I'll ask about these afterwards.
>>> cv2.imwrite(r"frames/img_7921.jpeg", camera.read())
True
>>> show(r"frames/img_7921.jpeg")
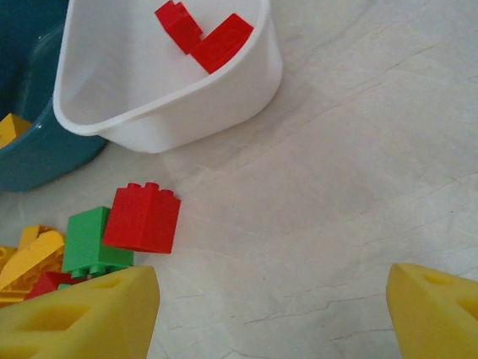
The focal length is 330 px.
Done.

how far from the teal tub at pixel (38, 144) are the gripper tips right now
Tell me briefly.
23.2 cm away.
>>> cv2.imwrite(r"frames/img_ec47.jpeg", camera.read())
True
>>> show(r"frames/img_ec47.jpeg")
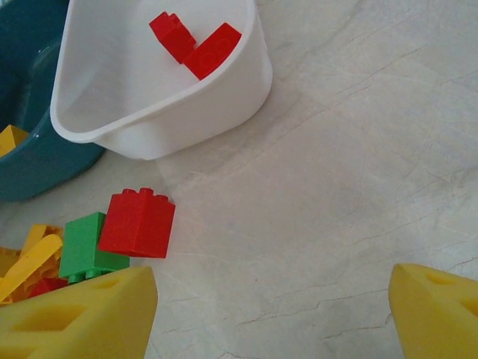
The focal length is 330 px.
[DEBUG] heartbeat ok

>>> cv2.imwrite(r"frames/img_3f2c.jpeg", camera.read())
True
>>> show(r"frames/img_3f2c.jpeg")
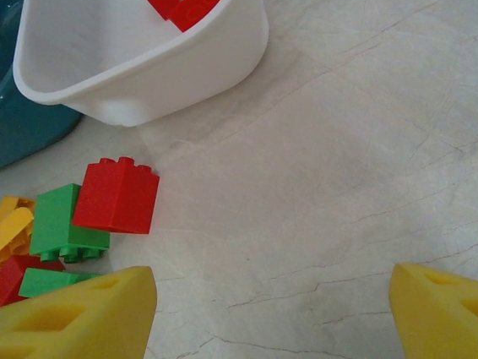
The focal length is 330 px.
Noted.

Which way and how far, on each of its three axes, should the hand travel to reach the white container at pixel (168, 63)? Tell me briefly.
That's 5.3 cm to the left, 4.0 cm up and 10.9 cm forward.
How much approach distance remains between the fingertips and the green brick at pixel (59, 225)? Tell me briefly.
Estimated 9.1 cm.
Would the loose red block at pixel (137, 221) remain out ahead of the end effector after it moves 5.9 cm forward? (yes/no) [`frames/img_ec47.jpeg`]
yes
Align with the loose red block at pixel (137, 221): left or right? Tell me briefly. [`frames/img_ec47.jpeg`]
Left.
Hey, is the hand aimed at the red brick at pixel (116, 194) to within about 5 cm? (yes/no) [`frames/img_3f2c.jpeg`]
no
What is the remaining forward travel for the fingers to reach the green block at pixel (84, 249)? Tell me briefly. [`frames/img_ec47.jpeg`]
That'd be 10.2 cm.
